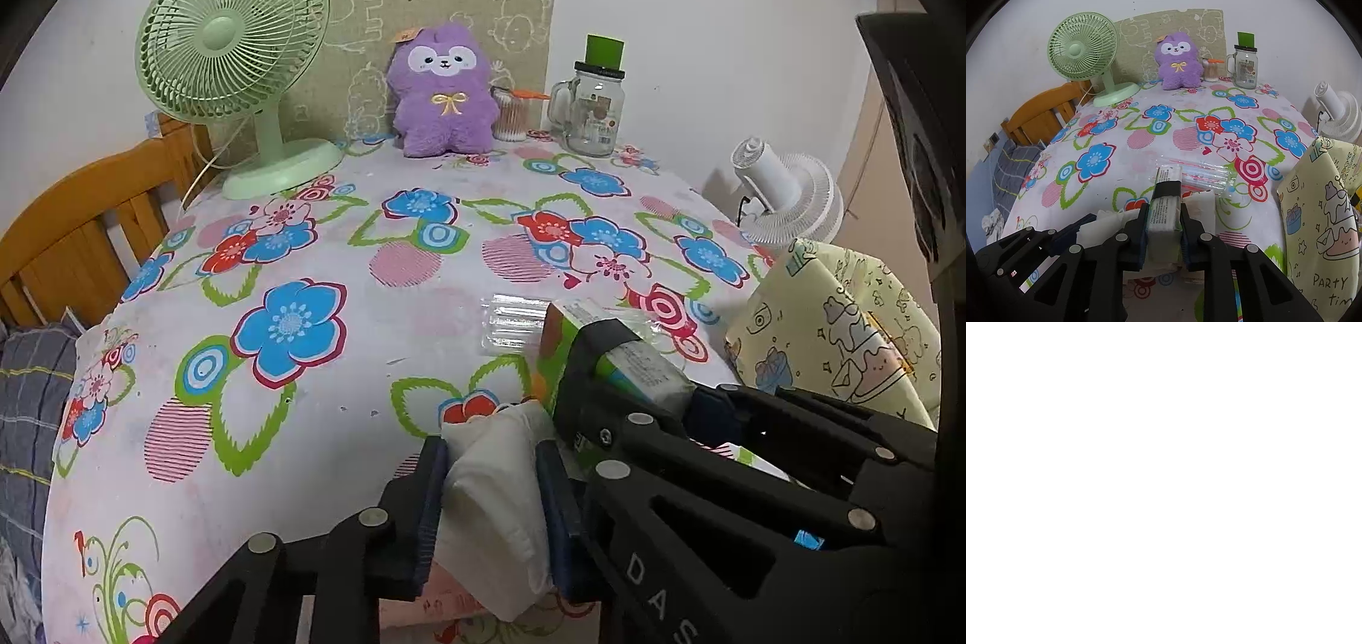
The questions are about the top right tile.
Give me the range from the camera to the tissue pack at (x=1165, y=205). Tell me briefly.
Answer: Somewhere near 9.9 cm.
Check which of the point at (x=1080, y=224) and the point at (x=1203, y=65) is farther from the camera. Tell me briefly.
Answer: It's the point at (x=1203, y=65).
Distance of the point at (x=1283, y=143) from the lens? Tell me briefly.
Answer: 20.5 cm or so.
